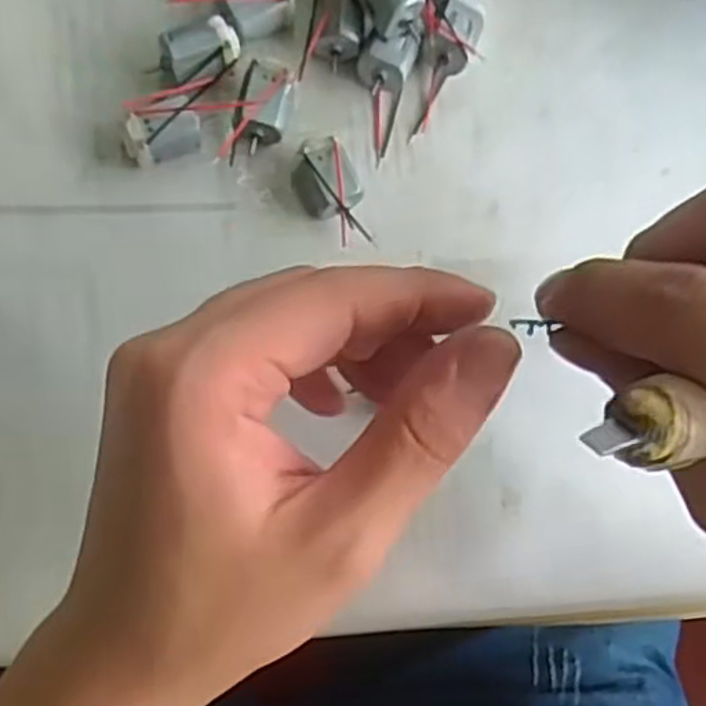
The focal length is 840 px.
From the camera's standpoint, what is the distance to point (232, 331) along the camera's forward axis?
0.192 metres

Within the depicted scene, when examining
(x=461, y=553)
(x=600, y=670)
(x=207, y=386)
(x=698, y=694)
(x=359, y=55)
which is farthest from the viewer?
(x=698, y=694)

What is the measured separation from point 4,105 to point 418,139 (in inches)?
6.12

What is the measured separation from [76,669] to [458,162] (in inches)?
9.49

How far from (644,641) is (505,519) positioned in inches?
8.48

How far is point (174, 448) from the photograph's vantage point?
18.4 centimetres

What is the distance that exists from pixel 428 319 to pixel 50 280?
162mm

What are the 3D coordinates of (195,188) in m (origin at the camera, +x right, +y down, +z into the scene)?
(-0.060, -0.060, 0.331)

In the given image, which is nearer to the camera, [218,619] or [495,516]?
[218,619]

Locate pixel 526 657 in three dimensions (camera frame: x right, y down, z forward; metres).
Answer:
(0.098, 0.172, 0.459)

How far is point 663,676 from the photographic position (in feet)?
1.553

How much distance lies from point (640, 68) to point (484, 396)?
0.230 meters

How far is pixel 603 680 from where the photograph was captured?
0.456 metres

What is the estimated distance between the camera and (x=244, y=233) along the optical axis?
1.085ft

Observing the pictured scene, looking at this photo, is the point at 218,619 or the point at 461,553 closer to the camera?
the point at 218,619

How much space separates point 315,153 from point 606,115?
0.125 m

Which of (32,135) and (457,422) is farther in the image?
(32,135)

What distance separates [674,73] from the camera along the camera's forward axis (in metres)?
0.374

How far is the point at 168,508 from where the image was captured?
18.5 cm

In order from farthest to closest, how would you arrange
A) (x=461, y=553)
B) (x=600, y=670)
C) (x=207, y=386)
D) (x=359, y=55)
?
(x=600, y=670), (x=359, y=55), (x=461, y=553), (x=207, y=386)

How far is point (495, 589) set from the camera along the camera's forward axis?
0.311 meters

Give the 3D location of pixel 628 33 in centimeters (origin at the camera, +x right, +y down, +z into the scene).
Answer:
(11.1, -12.7, 37.6)

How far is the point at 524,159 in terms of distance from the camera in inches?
13.96
